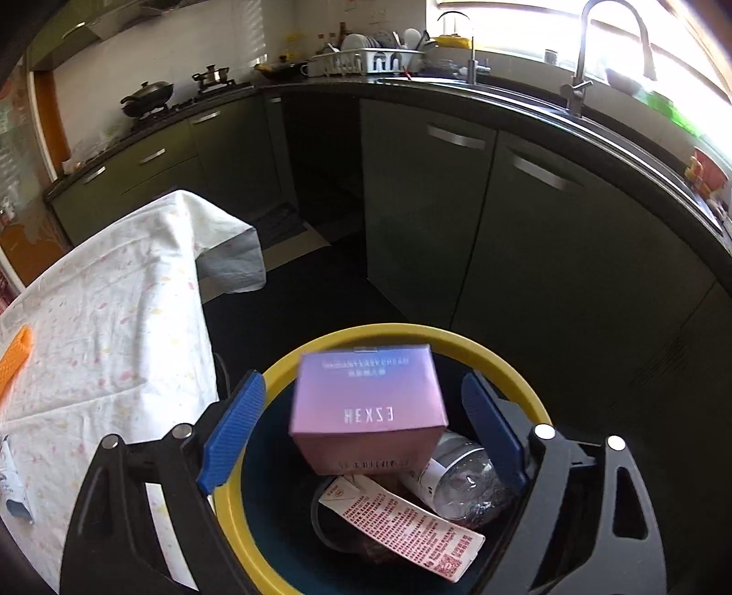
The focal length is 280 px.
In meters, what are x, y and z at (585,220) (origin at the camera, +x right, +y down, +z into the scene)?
(0.314, -0.114, 0.292)

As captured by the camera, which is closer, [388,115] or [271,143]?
[388,115]

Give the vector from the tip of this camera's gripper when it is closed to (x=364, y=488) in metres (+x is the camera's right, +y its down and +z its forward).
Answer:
(0.000, 0.096, 0.039)

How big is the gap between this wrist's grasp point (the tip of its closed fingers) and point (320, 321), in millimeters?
895

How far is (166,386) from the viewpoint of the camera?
14.0 cm

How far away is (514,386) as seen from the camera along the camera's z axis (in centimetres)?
17.5

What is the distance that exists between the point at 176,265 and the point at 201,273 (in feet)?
0.642

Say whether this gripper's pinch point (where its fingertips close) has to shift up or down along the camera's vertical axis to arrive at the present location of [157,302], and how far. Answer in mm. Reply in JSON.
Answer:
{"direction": "up", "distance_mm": 36}

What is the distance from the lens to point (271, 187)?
1.427 metres

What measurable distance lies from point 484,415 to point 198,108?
4.962ft

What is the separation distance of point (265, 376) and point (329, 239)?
107.5cm

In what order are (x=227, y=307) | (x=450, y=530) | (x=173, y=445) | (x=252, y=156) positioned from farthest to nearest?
(x=252, y=156) > (x=227, y=307) > (x=450, y=530) > (x=173, y=445)

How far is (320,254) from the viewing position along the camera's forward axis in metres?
1.261

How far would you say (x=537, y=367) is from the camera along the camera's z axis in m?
0.497

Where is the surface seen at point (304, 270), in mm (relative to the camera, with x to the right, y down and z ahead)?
(-251, -134, 1203)

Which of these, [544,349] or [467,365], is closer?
[467,365]

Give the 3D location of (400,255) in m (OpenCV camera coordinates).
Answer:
(0.107, -0.130, 0.785)

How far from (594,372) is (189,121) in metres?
1.682

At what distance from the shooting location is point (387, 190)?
0.679 m

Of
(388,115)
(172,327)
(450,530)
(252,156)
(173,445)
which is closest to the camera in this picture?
(173,445)

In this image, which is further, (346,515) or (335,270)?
(335,270)

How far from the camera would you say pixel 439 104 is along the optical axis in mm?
403

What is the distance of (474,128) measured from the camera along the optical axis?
14.89 inches

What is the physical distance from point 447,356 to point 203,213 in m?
0.327

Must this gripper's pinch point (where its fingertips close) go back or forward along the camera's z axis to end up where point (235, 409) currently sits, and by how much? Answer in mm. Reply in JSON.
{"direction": "back", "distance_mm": 46}

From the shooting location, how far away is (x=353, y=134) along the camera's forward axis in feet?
2.199

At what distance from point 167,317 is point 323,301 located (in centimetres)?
89.5
